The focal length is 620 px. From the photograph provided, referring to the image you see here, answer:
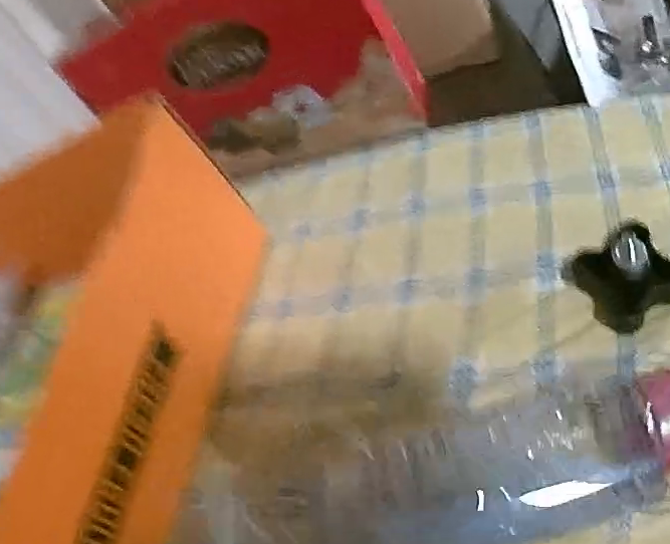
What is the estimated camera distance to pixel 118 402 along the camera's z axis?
19.2cm

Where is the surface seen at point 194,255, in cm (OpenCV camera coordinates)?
(-5.8, -0.7, 25.2)

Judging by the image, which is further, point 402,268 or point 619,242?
point 402,268

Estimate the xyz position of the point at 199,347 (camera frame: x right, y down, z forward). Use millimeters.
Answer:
(-55, 31, 246)

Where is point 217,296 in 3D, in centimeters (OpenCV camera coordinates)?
(-5.1, 1.0, 26.5)

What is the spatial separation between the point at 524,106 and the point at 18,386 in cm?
54.6

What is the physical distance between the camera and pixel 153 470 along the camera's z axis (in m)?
0.206

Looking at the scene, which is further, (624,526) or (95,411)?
(95,411)

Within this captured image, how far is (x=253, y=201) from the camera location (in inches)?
13.78

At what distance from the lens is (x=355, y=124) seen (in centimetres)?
65.9

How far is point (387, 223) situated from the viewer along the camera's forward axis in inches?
11.41

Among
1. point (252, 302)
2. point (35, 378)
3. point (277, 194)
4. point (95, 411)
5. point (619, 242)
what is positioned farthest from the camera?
point (277, 194)

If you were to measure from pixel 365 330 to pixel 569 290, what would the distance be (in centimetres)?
8.4

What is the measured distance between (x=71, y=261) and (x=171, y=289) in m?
0.156

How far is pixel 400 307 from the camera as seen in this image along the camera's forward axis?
9.93 inches

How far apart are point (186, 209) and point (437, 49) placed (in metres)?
0.517

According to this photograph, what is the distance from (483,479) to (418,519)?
1.9 cm

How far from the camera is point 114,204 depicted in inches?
12.30

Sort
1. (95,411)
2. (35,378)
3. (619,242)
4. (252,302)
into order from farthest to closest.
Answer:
(252,302), (35,378), (619,242), (95,411)

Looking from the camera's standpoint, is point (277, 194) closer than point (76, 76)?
Yes

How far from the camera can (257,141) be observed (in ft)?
2.241

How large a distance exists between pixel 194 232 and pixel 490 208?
5.05 inches

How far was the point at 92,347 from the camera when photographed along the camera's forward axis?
18.4 cm
